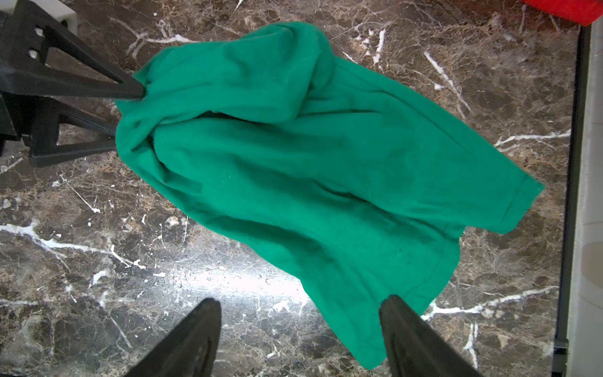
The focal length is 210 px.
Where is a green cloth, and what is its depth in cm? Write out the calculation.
Position in the image: (319, 164)
Opposite edges: (245, 243), (386, 78)
Apparent size = √((386 - 245)² + (243 - 78)²) = 217 px
Real size ≈ 23.3 cm
Distance from the camera = focal length · real size / apparent size = 210 · 23.3 / 217 = 22.5 cm
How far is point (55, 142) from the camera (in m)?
0.20
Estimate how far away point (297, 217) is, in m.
0.23
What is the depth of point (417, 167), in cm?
23.9
